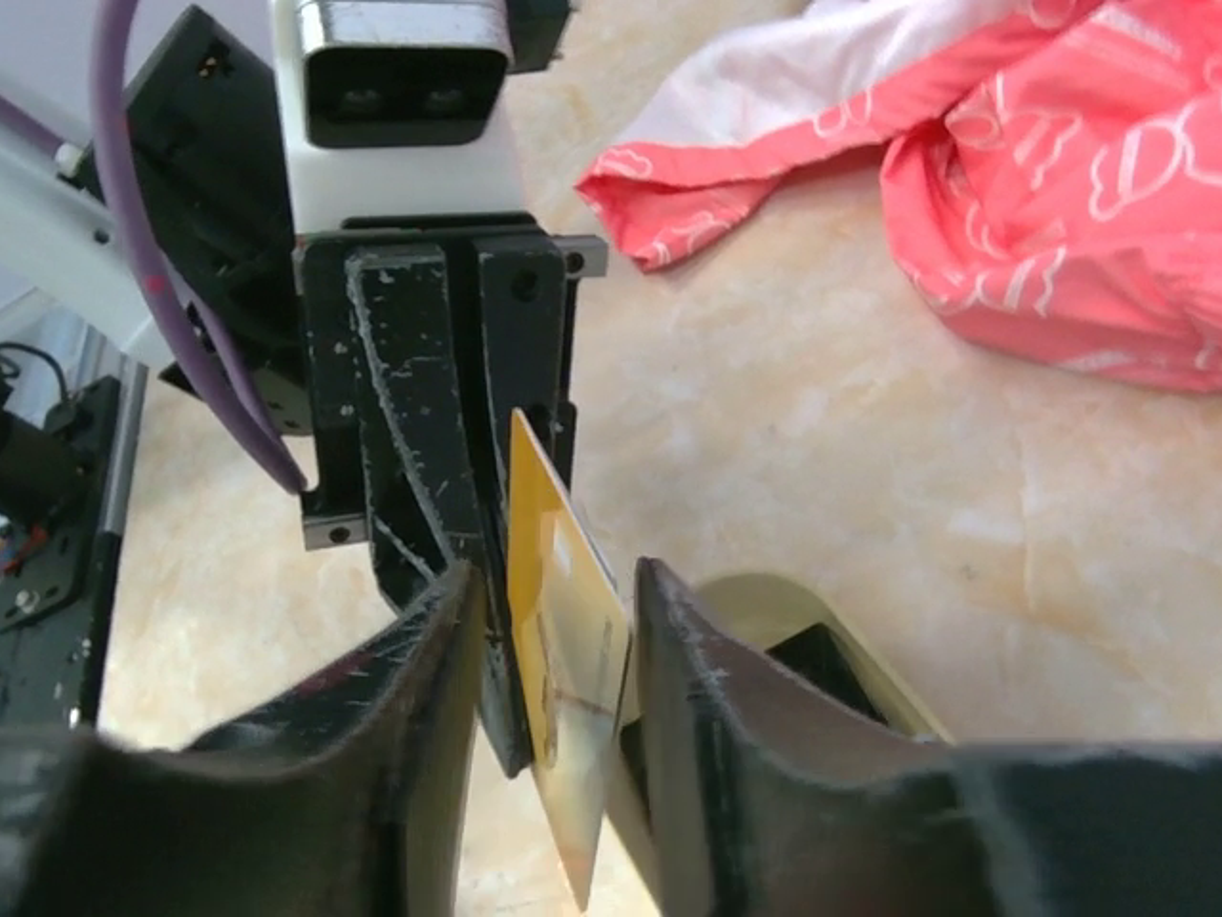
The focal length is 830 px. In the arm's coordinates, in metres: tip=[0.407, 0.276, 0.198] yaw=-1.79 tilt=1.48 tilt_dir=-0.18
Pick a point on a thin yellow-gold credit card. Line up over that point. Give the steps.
Thin yellow-gold credit card: pixel (571, 625)
Where the gripper would land: (774, 792)
Error right in the image ≈ -0.003 m
Error up in the image ≈ -0.005 m (as if seen from straight overhead; perspective puts the point's pixel above the landing spot)
Image right, in the arm's axes = (cos(yaw), sin(yaw)) = (cos(-1.79), sin(-1.79)) = (-0.217, -0.976)
Image up, in the arm's axes = (-sin(yaw), cos(yaw)) = (0.976, -0.217)
Move = error right × image right + error up × image up = -0.003 × (-0.217, -0.976) + (-0.005) × (0.976, -0.217) = (-0.004, 0.004) m
New position = tip + move = (0.407, 0.276) + (-0.004, 0.004) = (0.403, 0.280) m
Length of the move = √((-0.004)² + 0.004²) = 0.006 m
Lined up before moving (within 0.02 m)? 0.006 < 0.02, so yes
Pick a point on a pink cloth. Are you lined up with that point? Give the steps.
Pink cloth: pixel (1129, 138)
Where the gripper would land: (774, 792)
Error right in the image ≈ 0.160 m
Error up in the image ≈ 0.174 m
Image right, in the arm's axes = (cos(yaw), sin(yaw)) = (cos(-1.79), sin(-1.79)) = (-0.217, -0.976)
Image up, in the arm's axes = (-sin(yaw), cos(yaw)) = (0.976, -0.217)
Move = error right × image right + error up × image up = 0.160 × (-0.217, -0.976) + 0.174 × (0.976, -0.217) = (0.135, -0.194) m
New position = tip + move = (0.407, 0.276) + (0.135, -0.194) = (0.542, 0.082) m
Length of the move = √(0.135² + (-0.194)²) = 0.236 m
Lined up (within 0.02 m)? 0.236 ≥ 0.02, so no
